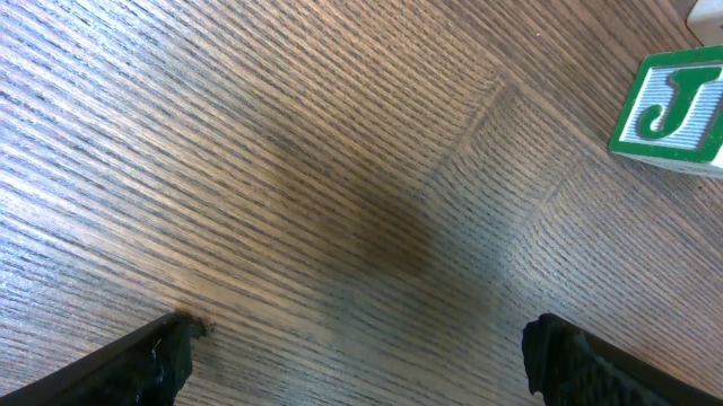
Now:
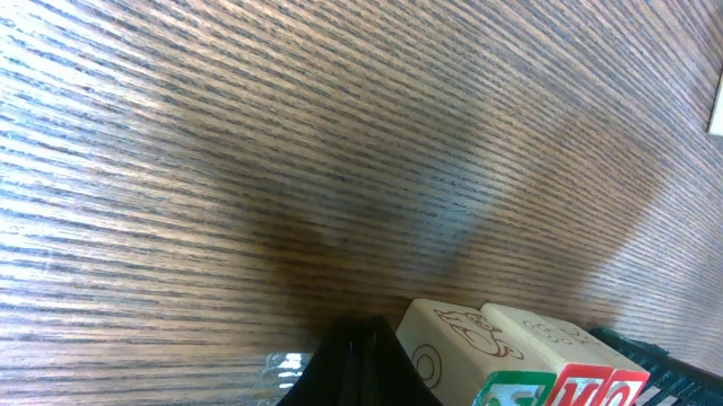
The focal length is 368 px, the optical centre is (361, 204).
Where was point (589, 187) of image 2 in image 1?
out of view
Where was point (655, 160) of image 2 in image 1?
out of view
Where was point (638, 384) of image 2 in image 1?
out of view
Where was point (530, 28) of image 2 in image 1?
out of view
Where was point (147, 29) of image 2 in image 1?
[571, 262]
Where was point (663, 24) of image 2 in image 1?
out of view
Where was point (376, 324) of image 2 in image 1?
on the gripper
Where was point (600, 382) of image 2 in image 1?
out of view
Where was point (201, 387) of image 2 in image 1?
out of view
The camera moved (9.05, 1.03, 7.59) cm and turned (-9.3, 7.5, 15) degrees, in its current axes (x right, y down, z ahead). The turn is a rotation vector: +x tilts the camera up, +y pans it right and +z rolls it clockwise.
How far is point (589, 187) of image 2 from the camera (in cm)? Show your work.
Match in image 1: out of view, so can't triangulate
Depth by eye ≈ 12.5 cm
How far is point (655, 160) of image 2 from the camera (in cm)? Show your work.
Match in image 1: out of view, so can't triangulate
Depth by eye ≈ 13.8 cm
